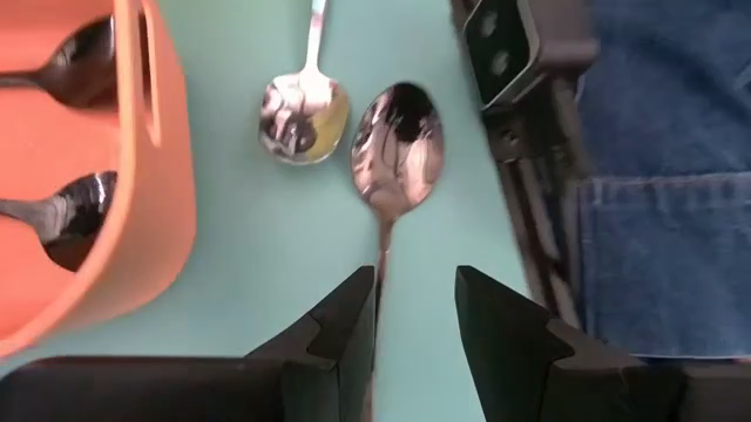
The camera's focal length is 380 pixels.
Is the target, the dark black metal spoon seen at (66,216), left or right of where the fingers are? Left, as far as I can tell.
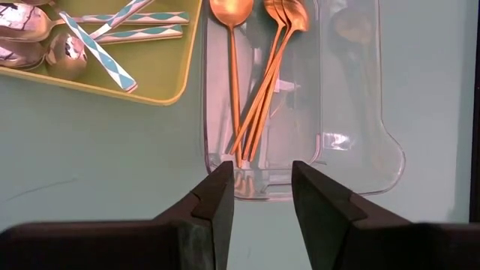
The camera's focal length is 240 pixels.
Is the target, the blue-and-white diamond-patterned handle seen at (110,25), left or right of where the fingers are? Left, as far as I can tell.
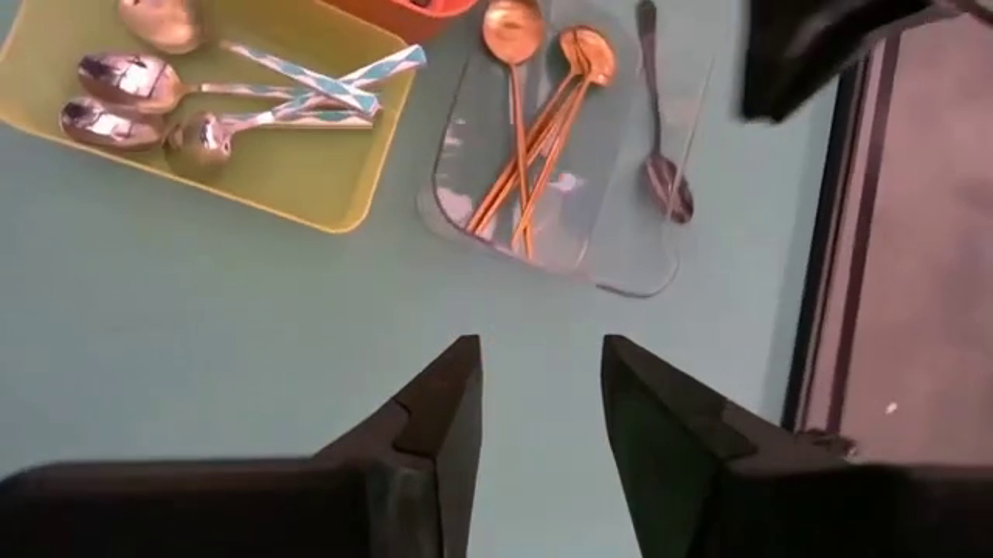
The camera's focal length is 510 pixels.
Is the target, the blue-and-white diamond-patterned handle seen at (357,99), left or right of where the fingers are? Left, as far as I can tell.
